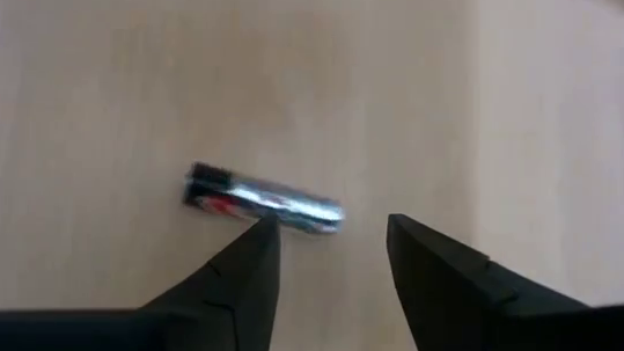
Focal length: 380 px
<question>Report the depth value at the spot at (575,132). A rough figure will do.</question>
<answer>Roughly 0.17 m.</answer>
<question>How far is the spot at (80,0) from where the picture was taken? A rough figure will do.</question>
<answer>That's 0.11 m.</answer>
<question>depth from camera for the spot at (224,85)
A rough figure will do.</question>
<answer>It's about 0.12 m away.</answer>
